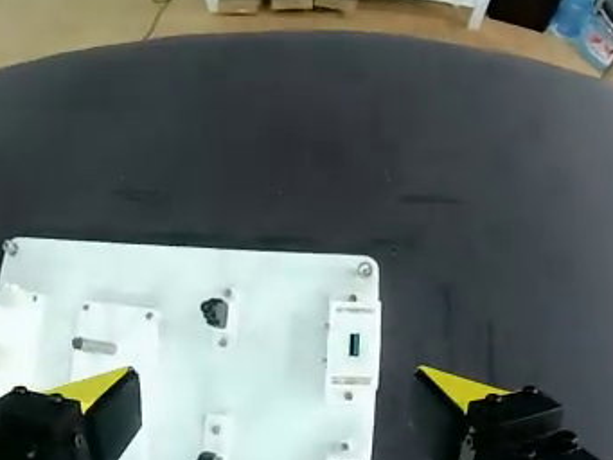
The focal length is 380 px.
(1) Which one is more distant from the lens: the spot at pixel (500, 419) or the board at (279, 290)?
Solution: The board at (279, 290), I'd say.
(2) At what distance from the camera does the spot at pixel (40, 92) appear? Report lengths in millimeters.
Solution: The camera is 315 mm from the spot at pixel (40, 92).
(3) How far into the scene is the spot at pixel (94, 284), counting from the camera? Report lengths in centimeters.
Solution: It's 23.5 cm away.
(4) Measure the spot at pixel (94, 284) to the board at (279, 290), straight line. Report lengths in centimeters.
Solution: Straight line: 13.1 cm.
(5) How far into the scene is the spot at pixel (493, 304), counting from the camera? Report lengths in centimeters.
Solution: The camera is 23.8 cm from the spot at pixel (493, 304).
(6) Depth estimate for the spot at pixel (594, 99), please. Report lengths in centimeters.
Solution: Maybe 31.1 cm.
